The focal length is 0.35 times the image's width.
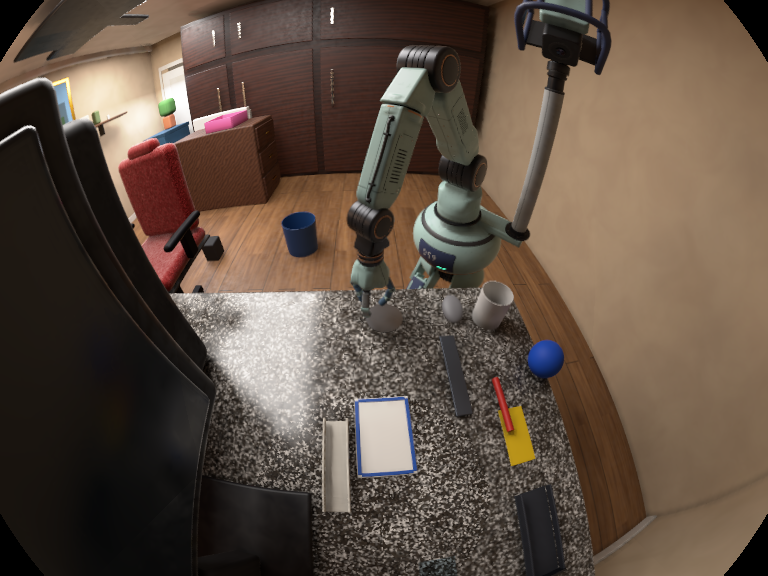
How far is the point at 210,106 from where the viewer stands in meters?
2.424

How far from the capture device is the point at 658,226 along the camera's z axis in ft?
3.023

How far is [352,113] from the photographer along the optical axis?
9.265 feet

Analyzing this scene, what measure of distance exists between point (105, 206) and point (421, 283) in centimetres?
108.9

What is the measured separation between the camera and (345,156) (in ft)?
10.624

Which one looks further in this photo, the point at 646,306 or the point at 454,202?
the point at 646,306

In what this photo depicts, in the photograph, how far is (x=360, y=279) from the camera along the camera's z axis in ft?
1.981

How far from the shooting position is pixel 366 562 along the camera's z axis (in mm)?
309

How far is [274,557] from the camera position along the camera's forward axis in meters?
0.285

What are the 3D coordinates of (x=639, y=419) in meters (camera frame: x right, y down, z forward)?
(1.581, 0.814, 0.971)

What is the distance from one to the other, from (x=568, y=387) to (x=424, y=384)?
1.380 m

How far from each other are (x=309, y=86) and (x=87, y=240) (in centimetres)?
344.5

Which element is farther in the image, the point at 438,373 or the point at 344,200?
the point at 344,200

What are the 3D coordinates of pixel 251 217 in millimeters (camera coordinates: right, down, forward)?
(-1430, -761, 2587)

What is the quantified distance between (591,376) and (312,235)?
2.335m

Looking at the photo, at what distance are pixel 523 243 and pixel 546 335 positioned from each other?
114.6 centimetres

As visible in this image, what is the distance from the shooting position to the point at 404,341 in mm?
680

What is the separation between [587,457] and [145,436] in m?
1.839

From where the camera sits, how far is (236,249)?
2187 mm

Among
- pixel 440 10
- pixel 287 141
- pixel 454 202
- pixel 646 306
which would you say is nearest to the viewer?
pixel 454 202

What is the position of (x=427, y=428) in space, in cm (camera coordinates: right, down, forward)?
(9.4, 30.3, 51.9)

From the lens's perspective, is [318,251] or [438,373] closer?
[438,373]

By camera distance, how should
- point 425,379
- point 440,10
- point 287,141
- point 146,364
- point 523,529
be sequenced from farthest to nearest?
point 287,141 → point 440,10 → point 425,379 → point 523,529 → point 146,364
